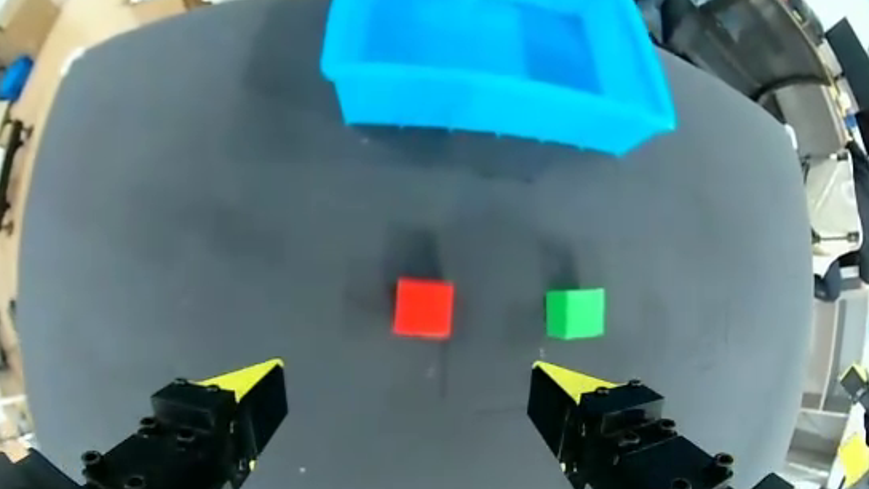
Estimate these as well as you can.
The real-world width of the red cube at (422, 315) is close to 3.1 centimetres.
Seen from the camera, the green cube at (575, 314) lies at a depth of 18.6 centimetres.
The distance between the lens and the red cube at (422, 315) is 18.0 centimetres.
